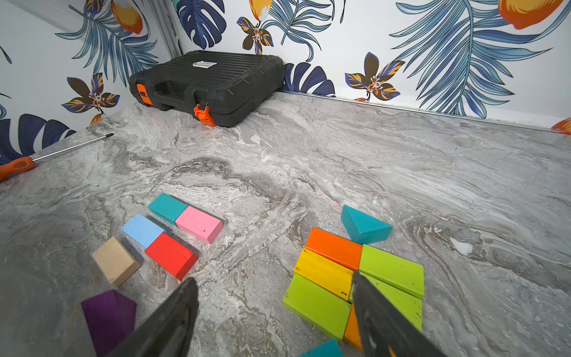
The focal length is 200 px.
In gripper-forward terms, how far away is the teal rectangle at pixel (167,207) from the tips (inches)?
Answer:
7.2 inches from the fingertips.
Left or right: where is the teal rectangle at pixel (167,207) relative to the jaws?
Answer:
Left, as far as I can tell.
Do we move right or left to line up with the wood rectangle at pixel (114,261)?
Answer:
Left for the wood rectangle at pixel (114,261).
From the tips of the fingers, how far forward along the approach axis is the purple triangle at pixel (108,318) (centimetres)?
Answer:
Roughly 5.1 centimetres ahead of the tips.
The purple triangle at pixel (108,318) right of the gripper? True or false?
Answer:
false
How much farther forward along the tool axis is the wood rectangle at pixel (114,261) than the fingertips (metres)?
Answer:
The wood rectangle at pixel (114,261) is 0.113 metres ahead.
